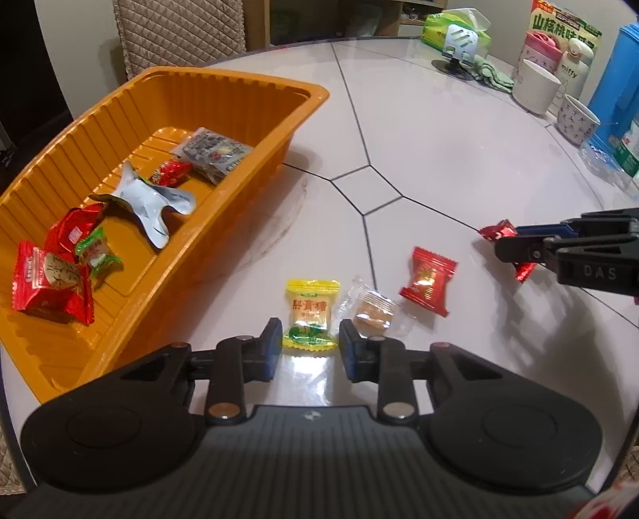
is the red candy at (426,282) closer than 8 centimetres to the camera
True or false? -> false
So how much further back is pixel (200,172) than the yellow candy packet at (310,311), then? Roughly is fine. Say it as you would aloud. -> seven centimetres
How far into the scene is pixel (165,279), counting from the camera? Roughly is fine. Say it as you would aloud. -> twelve centimetres
